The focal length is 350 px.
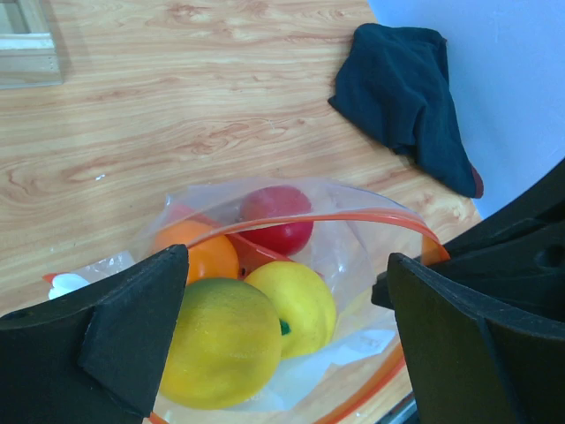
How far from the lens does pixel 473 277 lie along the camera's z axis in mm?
135

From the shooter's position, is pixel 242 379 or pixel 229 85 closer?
pixel 242 379

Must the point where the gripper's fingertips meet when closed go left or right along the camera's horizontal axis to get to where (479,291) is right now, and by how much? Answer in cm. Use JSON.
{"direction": "right", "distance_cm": 7.7}

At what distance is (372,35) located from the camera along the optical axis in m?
0.526

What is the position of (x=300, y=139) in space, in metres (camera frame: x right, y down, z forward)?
(0.017, -0.101, 0.460)

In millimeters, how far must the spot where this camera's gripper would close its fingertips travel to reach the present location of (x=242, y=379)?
72

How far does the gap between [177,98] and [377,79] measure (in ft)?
0.915

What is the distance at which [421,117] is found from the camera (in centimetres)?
48.1

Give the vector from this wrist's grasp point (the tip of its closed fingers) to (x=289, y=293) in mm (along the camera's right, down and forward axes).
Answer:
(2, 31, 70)

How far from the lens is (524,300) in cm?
12.9

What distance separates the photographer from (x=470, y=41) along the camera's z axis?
57.2cm

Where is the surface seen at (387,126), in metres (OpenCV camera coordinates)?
(0.142, -0.125, 0.489)

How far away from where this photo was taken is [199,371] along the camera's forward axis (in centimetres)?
16.7

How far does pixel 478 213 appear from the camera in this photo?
57.6 centimetres

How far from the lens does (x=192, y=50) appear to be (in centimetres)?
43.1

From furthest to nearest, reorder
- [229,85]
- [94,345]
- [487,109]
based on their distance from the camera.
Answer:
[487,109] → [229,85] → [94,345]

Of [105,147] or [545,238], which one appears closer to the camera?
[545,238]

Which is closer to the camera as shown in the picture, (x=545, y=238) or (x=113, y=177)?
(x=545, y=238)

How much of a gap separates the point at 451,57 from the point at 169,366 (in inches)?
26.01

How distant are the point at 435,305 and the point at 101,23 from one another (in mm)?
458

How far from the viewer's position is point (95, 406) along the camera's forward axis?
82 mm

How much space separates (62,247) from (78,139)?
11.1 centimetres

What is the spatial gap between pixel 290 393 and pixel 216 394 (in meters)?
0.054

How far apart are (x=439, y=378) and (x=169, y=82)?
1.344 feet

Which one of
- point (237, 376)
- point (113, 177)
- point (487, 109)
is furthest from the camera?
point (487, 109)

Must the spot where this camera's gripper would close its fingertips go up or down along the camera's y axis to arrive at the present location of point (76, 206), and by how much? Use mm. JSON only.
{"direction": "up", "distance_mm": 27}

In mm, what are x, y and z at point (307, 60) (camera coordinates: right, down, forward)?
(30, -232, 515)
